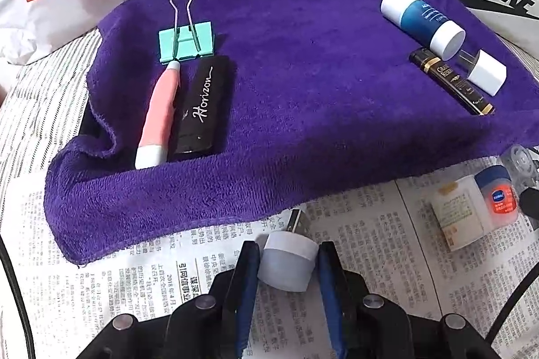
[request] Would a computed width ratio of the white USB plug over the purple towel @ [301, 84] below one be a mistake?
[reply] no
[request] If both were equally far from the lens, would the white USB plug block less of the view behind it than the purple towel @ [301, 84]?
[reply] yes
